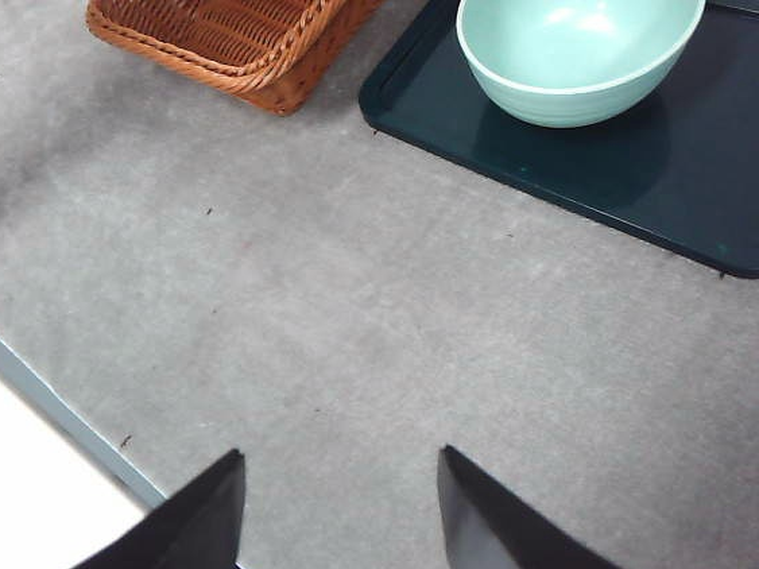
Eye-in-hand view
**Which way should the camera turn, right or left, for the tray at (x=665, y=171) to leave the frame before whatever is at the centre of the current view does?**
Left

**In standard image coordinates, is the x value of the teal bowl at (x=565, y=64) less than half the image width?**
No

